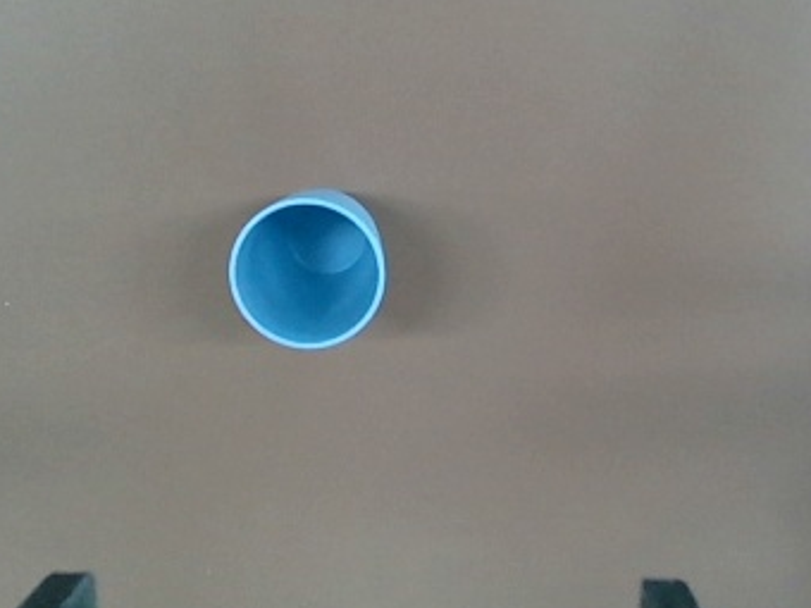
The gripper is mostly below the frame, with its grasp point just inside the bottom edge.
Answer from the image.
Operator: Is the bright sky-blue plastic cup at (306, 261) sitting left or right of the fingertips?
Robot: left
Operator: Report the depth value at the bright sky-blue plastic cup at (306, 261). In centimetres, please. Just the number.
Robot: 56.5
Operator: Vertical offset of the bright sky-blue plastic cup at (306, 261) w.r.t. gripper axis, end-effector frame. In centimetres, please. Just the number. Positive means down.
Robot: -1.6
